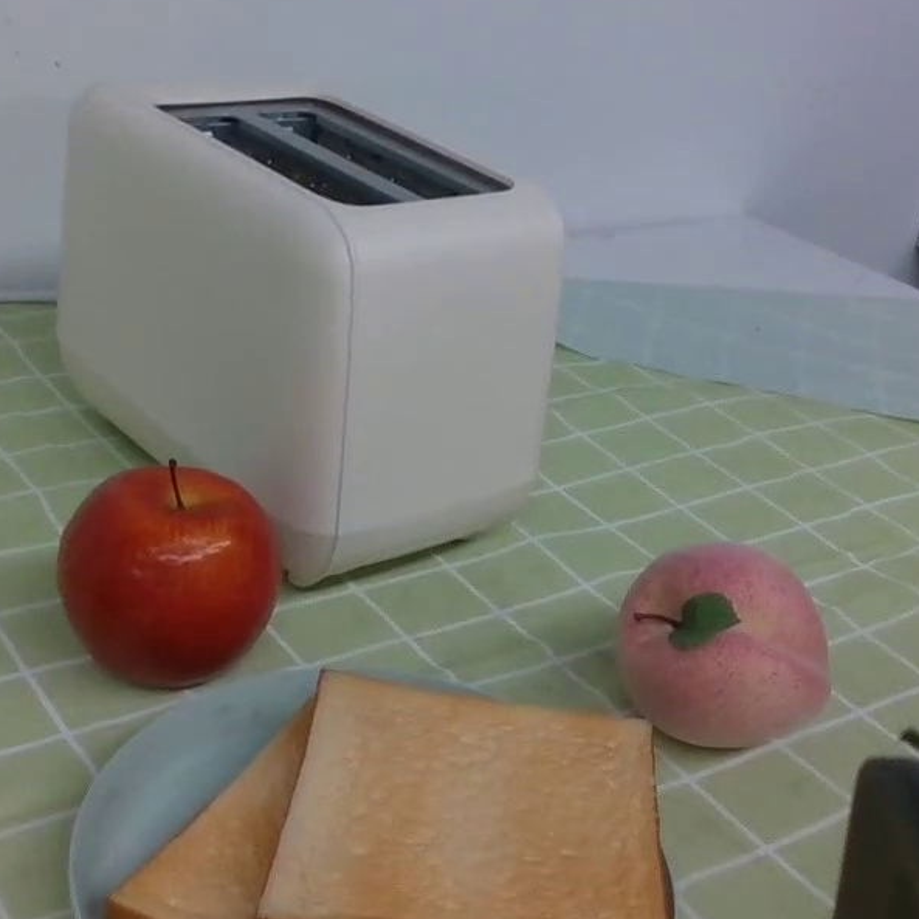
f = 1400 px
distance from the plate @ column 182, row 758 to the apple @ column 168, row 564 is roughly 7 cm
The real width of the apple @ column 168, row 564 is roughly 8 cm.
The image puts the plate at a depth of 47 cm.
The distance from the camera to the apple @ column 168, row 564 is 47 cm.
